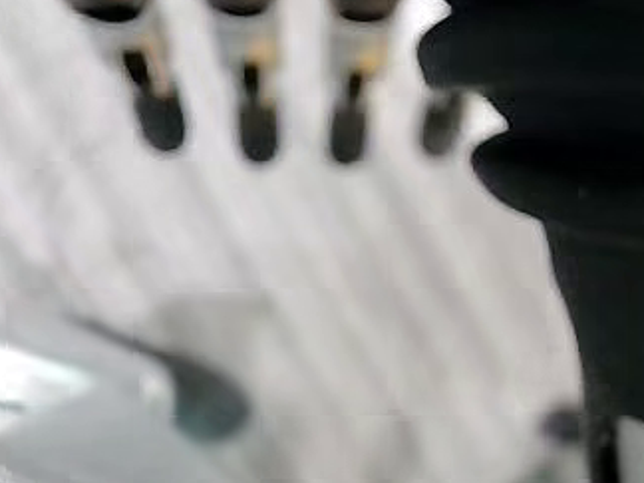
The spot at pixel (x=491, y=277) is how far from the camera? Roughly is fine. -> 67cm
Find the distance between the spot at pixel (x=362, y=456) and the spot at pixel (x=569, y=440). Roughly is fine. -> 25cm
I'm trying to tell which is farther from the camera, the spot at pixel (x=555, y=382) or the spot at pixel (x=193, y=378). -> the spot at pixel (x=555, y=382)
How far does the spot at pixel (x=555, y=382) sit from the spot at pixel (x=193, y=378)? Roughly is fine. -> 40cm
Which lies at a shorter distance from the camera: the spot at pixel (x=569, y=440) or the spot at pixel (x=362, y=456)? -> the spot at pixel (x=362, y=456)
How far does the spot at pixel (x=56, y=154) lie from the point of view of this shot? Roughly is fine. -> 51cm
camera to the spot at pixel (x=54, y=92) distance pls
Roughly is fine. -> 52cm
